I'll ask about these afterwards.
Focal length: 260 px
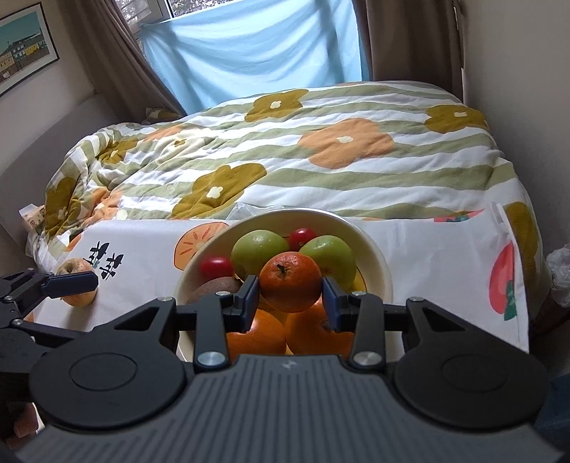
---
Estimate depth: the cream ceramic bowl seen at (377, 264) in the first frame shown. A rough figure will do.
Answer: roughly 216 millimetres
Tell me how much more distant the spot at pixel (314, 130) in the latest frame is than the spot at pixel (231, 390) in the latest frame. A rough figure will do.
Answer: roughly 821 millimetres
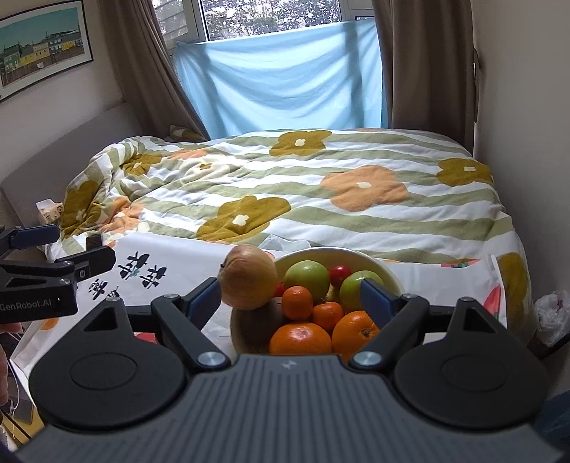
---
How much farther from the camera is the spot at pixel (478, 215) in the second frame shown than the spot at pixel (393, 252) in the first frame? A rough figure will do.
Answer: 352 millimetres
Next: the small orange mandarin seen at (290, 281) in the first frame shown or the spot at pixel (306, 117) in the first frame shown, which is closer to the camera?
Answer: the small orange mandarin seen at (290, 281) in the first frame shown
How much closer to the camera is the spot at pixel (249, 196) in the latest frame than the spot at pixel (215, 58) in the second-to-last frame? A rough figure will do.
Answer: 431 millimetres
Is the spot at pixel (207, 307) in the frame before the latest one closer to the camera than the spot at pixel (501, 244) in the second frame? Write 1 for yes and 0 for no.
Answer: 1
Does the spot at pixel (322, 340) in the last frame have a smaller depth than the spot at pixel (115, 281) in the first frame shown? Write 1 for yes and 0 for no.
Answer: 1
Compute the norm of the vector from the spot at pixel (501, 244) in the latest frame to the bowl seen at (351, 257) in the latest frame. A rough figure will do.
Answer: roughly 479 millimetres
